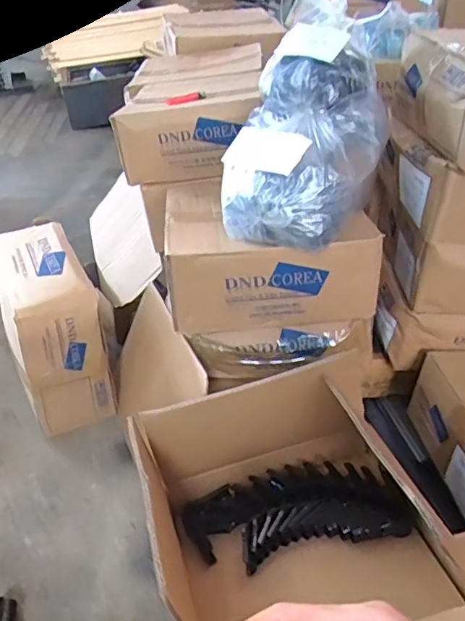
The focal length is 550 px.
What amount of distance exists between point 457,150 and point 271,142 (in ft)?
0.85

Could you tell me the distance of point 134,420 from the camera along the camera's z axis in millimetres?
733

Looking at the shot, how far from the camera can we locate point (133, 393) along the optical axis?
104.1cm

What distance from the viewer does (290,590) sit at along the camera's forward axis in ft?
2.24

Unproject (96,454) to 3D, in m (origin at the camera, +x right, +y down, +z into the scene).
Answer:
(-0.247, 0.260, 1.008)

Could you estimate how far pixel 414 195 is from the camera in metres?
0.85

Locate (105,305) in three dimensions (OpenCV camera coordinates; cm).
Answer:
(-29.2, -1.3, 126.7)

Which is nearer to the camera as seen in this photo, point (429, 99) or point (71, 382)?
point (429, 99)

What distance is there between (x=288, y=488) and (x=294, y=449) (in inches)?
2.39

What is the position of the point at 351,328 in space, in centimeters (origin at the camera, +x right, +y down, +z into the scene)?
(19.3, 2.8, 89.6)

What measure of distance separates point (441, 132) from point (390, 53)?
2.295 ft

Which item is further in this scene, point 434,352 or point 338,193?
point 434,352

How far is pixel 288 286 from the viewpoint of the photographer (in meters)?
0.83

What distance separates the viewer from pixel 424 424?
92.8 cm

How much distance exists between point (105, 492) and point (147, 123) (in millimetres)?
656

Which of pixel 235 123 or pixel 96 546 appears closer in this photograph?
pixel 96 546

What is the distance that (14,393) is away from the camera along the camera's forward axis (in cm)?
113.6

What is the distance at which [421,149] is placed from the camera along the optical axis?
81.2 centimetres

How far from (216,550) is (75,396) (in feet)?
1.29

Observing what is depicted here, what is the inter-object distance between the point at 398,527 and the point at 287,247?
40.1 cm

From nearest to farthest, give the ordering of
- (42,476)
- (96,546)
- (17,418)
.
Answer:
(96,546), (42,476), (17,418)

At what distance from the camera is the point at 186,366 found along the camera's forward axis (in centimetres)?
88.6

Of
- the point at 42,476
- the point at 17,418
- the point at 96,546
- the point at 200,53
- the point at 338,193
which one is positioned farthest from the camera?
the point at 200,53
